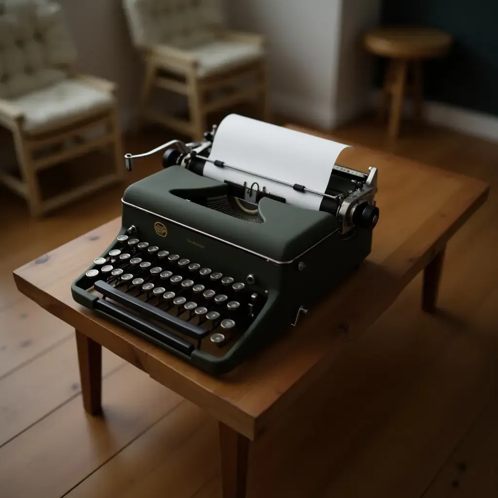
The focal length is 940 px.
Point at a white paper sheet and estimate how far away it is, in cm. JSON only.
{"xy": [273, 158], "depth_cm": 129.2}
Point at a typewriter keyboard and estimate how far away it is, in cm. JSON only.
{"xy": [175, 294], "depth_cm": 120.9}
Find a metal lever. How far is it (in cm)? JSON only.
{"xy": [156, 150], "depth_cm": 132.9}
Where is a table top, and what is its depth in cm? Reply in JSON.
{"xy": [324, 326], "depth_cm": 121.3}
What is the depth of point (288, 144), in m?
1.29
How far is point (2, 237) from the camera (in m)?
1.91
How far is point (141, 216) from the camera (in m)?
1.26
